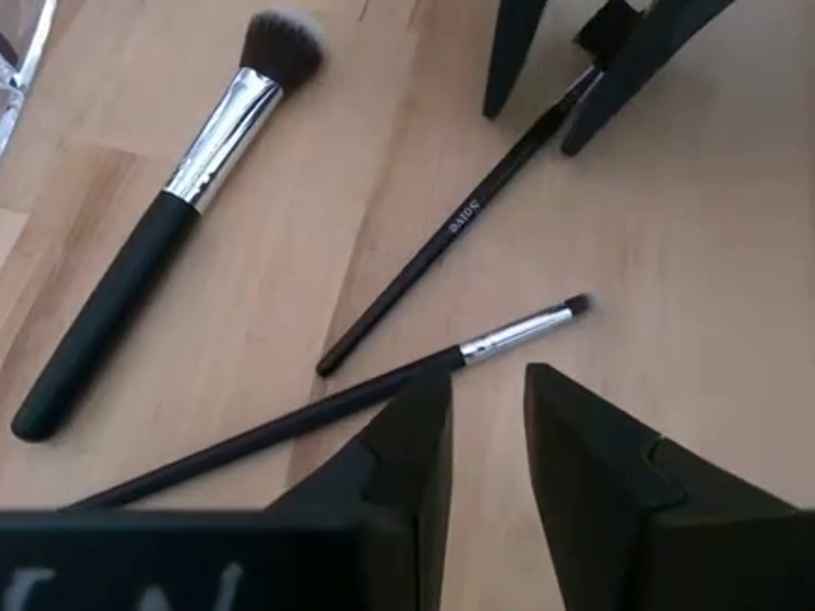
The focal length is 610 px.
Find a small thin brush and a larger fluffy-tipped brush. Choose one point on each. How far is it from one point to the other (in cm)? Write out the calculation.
Small thin brush: at (602, 38), depth ≈ 19.5 cm
Larger fluffy-tipped brush: at (283, 47), depth ≈ 18.2 cm
Gap across the image ≈ 10.0 cm
Depth gap = 19.5 - 18.2 = 1.3 cm
Straight-line distance = √(gap across the image² + depth gap²) = √(10.0² + 1.3²) = 10.1 cm
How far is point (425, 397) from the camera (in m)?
0.090
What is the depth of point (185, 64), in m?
0.189
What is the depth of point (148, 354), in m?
0.152
